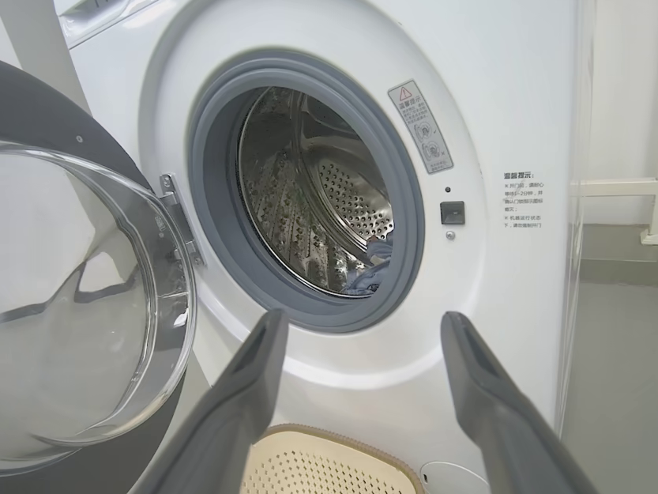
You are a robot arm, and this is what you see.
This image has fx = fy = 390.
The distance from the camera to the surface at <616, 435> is 58 cm.
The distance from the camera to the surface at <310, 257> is 78 cm.
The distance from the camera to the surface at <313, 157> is 85 cm.
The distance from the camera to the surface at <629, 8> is 96 cm.
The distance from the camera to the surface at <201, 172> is 52 cm.
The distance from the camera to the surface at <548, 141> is 28 cm.
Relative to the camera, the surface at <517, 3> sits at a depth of 26 cm.
